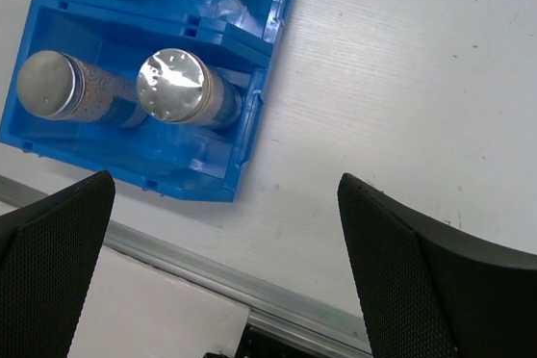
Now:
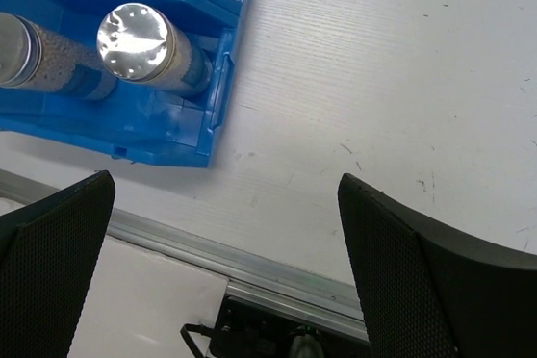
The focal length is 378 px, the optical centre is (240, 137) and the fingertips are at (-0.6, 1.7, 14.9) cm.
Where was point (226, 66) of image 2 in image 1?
[256, 104]
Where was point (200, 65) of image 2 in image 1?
[231, 102]
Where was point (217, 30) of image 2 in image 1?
[249, 68]
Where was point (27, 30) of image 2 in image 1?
[72, 67]
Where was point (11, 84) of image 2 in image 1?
[54, 117]
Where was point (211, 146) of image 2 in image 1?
[238, 181]
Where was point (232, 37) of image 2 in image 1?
[263, 76]
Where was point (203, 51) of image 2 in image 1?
[234, 86]
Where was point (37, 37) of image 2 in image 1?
[80, 73]
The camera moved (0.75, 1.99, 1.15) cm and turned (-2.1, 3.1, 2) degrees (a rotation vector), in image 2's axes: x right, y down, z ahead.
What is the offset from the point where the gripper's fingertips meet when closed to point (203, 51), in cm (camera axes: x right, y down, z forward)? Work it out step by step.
In image 1: (234, 86)
Lens distortion: small
Without the rotation = (234, 86) rotated by (2.1, -3.1, -2) degrees = (211, 72)
Disparity in y = 72 - 51 = 21 px
Pixels from centre = 72 - 137 = -65 px
Depth = (focal length * move down - pixels from centre * move ahead) / disparity = (378 * 1.99 - (-65) * 1.15) / 21 = (752.22 - (-74.75)) / 21 = 826.97 / 21 = 39.4 cm
Right of the camera = (x - centre x) * depth / focal length = (203 - 240) * 39.4 / 378 = -3.9 cm
Down from the camera = (y - centre y) * depth / focal length = (51 - 137) * 39.4 / 378 = -9.0 cm
From the fingertips = (right, down, depth) - fingertips = (-3.9, -9.0, 39.4) - (-0.6, 1.7, 14.9) = (-3.3, -10.7, 24.5) cm
Is that point where the fingertips would close? no
